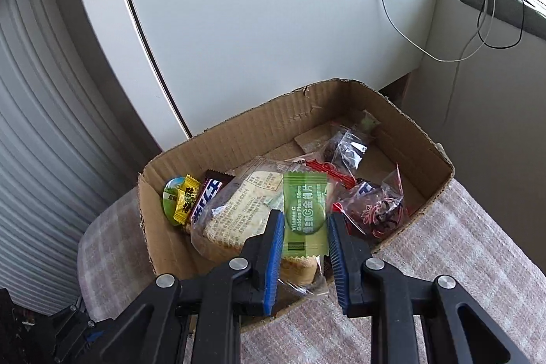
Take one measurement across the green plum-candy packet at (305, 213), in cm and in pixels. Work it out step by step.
Actual span: about 4.5 cm
Opposite edges: (305, 172), (305, 256)
Span in the image = 256 - 172 = 84 px
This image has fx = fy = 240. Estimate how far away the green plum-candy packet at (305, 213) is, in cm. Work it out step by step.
Depth = focal length * actual span / span in the image = 240 * 4.5 / 84 = 12.9 cm
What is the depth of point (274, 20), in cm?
25.7
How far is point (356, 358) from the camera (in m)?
0.15
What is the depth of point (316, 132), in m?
0.29
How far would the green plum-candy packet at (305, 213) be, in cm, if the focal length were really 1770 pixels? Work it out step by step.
Depth = focal length * actual span / span in the image = 1770 * 4.5 / 84 = 94.8 cm
